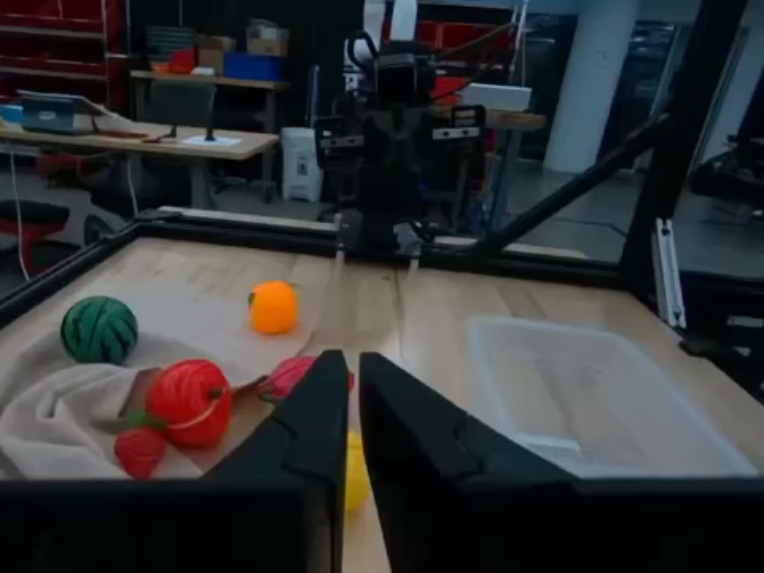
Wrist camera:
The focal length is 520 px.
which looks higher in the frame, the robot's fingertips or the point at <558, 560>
the robot's fingertips

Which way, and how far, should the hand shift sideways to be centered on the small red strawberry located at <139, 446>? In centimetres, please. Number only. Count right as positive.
-12.0

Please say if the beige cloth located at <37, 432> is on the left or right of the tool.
left

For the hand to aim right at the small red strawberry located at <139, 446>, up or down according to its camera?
down

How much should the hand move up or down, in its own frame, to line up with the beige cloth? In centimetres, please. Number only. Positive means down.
14.2

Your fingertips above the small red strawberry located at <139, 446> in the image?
yes

